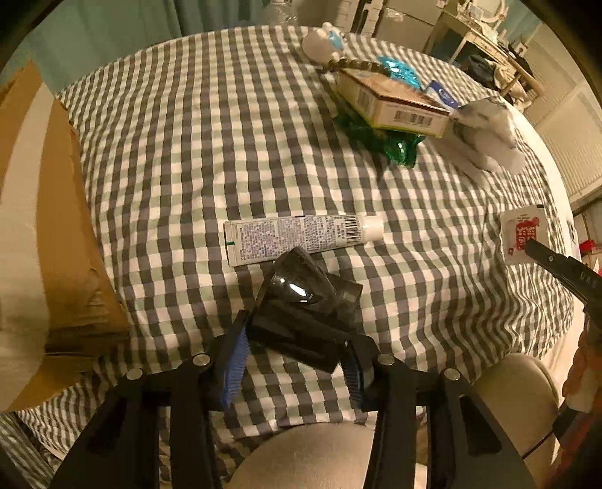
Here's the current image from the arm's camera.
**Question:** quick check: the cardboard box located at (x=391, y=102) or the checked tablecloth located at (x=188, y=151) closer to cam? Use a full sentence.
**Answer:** Between the cardboard box located at (x=391, y=102) and the checked tablecloth located at (x=188, y=151), the one more in the foreground is the cardboard box.

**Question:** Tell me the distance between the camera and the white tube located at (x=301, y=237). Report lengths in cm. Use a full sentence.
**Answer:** The distance from the camera to the white tube located at (x=301, y=237) is 15.7cm.

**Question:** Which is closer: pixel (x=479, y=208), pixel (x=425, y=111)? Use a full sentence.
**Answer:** Checking pixel (x=479, y=208) against pixel (x=425, y=111), the one with less depth is pixel (x=425, y=111).

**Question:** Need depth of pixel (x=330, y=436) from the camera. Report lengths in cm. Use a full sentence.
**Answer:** Pixel (x=330, y=436) lies at roughly 11.5cm from the camera.

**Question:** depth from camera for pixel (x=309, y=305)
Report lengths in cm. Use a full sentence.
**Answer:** Relative to the camera, pixel (x=309, y=305) sits at a depth of 10.4cm.

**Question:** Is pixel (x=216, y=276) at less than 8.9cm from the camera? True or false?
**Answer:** false

